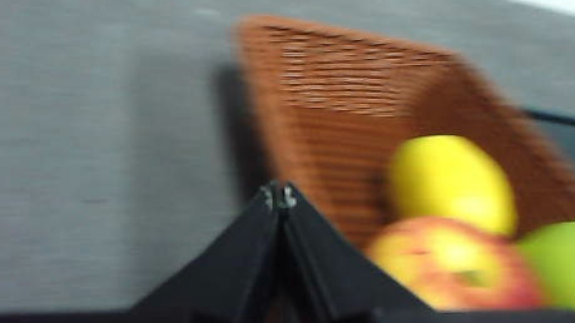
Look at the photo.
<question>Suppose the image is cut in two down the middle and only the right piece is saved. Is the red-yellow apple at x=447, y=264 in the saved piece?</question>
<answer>yes</answer>
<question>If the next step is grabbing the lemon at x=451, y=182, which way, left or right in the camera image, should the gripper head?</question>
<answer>right</answer>
